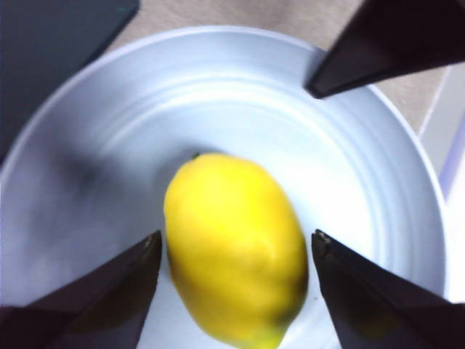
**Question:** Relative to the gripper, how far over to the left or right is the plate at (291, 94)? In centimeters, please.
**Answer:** 3.1 centimetres to the right.

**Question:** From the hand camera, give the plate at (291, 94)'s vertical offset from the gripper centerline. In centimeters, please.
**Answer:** The plate at (291, 94) is 4.7 centimetres up.

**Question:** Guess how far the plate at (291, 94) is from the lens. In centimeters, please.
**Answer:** Around 19.5 centimetres.

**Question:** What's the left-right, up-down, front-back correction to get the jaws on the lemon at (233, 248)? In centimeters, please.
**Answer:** 0.2 centimetres to the left, 0.8 centimetres up and 0.9 centimetres back in the gripper frame.

